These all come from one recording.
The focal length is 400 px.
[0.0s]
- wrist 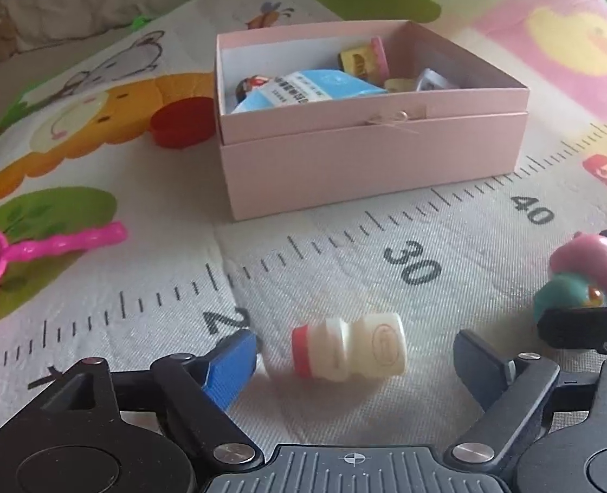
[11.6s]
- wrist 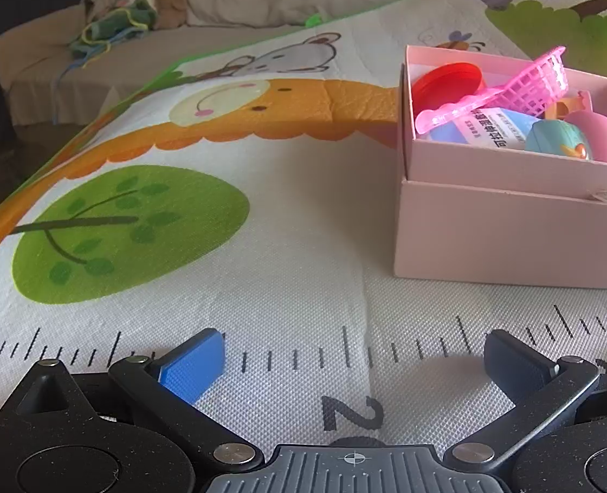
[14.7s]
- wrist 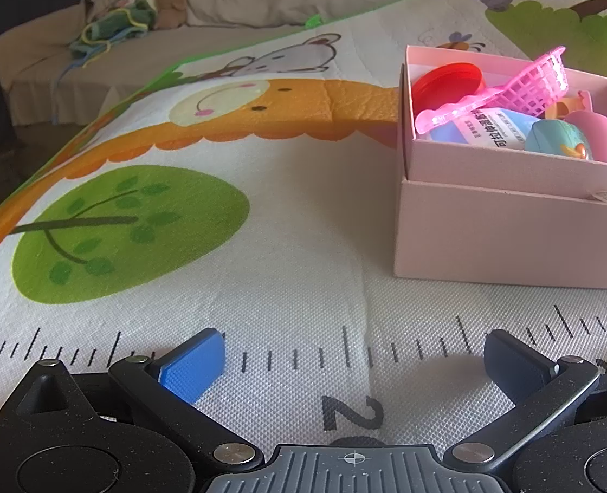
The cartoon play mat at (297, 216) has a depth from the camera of 22.6 centimetres.
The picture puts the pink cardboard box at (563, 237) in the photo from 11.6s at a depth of 14.7 centimetres.
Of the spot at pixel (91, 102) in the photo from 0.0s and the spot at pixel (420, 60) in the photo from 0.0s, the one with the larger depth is the spot at pixel (91, 102) in the photo from 0.0s.
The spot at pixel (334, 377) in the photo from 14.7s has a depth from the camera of 14.6 centimetres.
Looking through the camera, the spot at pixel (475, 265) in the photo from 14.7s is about 16.8 centimetres away.
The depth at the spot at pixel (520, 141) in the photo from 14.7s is 19.1 centimetres.
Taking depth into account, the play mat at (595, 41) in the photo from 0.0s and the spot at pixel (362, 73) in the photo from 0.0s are 27.6 centimetres apart.
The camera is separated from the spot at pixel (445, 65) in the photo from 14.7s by 27.2 centimetres.
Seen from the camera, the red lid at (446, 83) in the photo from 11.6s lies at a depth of 26.3 centimetres.
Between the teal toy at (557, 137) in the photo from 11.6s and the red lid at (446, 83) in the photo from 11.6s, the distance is 12.4 centimetres.
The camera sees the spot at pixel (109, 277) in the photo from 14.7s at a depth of 19.5 centimetres.
